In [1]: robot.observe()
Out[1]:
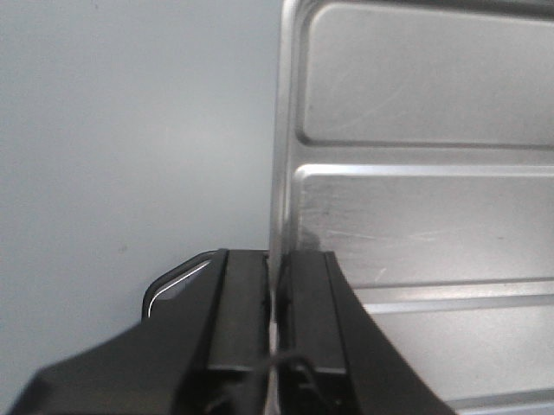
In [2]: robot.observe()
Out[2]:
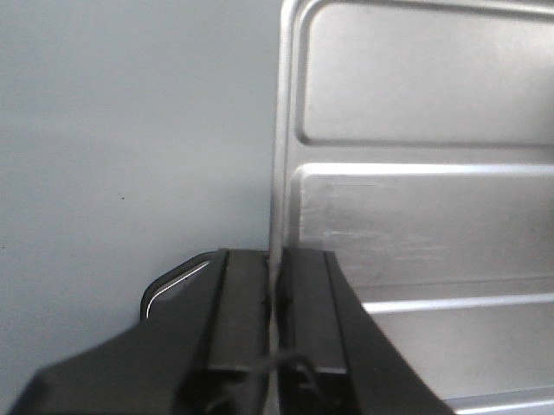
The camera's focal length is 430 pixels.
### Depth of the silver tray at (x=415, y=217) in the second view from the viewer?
Approximately 13.8 cm.

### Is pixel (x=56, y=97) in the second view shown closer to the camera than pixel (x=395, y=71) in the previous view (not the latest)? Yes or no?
No.

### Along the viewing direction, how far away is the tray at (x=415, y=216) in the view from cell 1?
Approximately 13.9 cm.

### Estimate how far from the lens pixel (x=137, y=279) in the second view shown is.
Approximately 96.4 cm.

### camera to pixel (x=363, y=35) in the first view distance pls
Approximately 12.4 cm.

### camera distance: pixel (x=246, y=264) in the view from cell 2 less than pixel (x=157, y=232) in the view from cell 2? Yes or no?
Yes.

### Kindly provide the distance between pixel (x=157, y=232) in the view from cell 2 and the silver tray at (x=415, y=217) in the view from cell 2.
Approximately 87.2 cm.

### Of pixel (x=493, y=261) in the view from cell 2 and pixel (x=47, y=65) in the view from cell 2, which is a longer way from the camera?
Pixel (x=47, y=65) in the view from cell 2.

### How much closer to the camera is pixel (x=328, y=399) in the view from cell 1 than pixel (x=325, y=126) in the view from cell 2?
5.7 cm.

